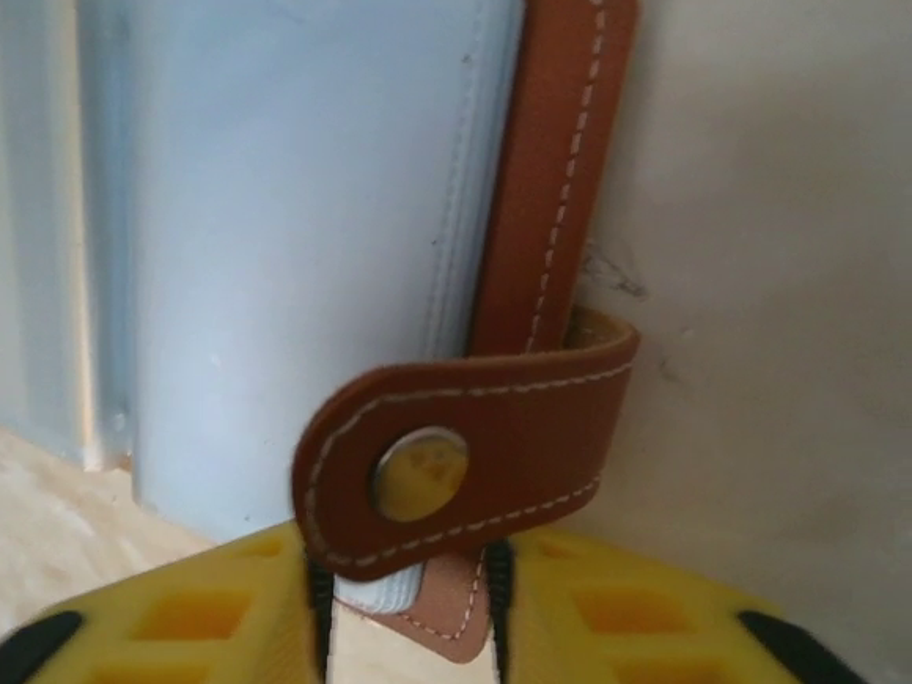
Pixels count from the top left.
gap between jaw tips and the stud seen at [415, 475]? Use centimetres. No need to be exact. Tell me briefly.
It's 4 cm.

